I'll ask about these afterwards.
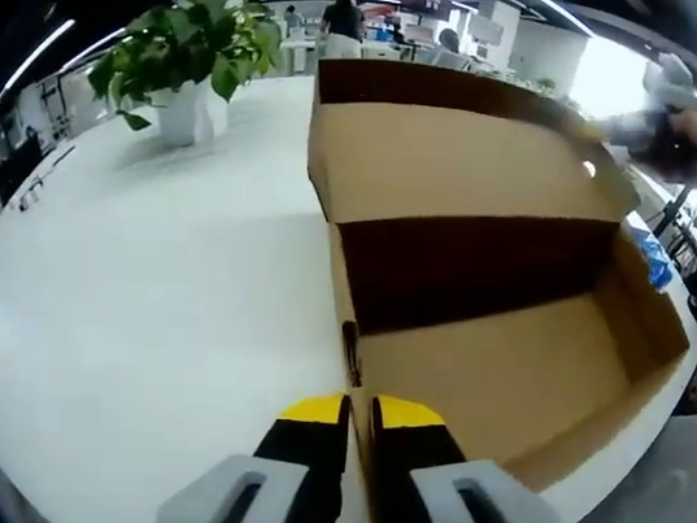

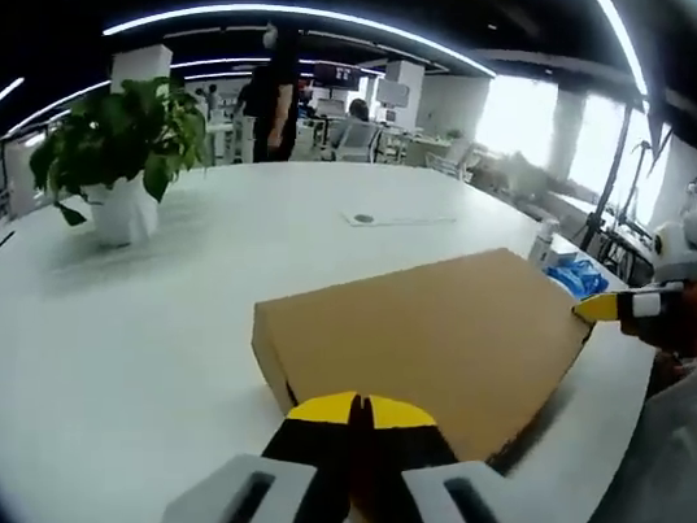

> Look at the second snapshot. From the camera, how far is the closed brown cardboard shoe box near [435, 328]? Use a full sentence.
Measured from the camera, the closed brown cardboard shoe box near [435, 328] is 0.156 metres away.
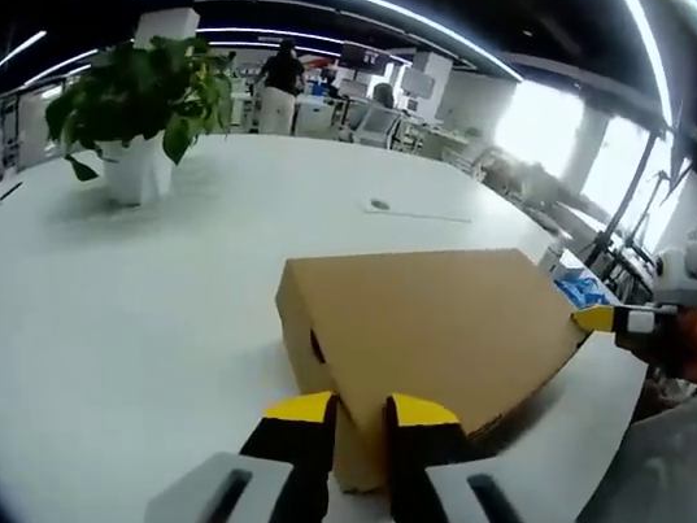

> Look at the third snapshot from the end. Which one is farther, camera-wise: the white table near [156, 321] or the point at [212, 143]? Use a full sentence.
Of the white table near [156, 321] and the point at [212, 143], the one farther from the camera is the point at [212, 143].
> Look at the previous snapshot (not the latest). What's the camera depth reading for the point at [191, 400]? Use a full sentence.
The estimated depth of the point at [191, 400] from the camera is 0.185 metres.
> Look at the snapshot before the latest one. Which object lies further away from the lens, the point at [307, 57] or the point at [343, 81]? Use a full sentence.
As for the point at [307, 57] and the point at [343, 81], the farther away is the point at [307, 57].
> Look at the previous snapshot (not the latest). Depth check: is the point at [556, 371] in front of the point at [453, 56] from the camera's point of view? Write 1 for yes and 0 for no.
1
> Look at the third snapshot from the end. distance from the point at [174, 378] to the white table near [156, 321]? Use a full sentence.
The estimated distance from the white table near [156, 321] to the point at [174, 378] is 0.059 metres.
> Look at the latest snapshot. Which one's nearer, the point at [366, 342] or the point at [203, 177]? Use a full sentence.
Of the point at [203, 177] and the point at [366, 342], the one nearer the lens is the point at [366, 342].
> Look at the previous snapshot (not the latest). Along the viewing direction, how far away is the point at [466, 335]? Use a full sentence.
The estimated depth of the point at [466, 335] from the camera is 0.153 metres.
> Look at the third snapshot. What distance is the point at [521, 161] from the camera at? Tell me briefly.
The point at [521, 161] is at a depth of 3.304 metres.
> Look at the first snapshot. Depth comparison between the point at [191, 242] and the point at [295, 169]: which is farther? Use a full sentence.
Comparing how far the point at [191, 242] and the point at [295, 169] are from the camera, the farther is the point at [295, 169].
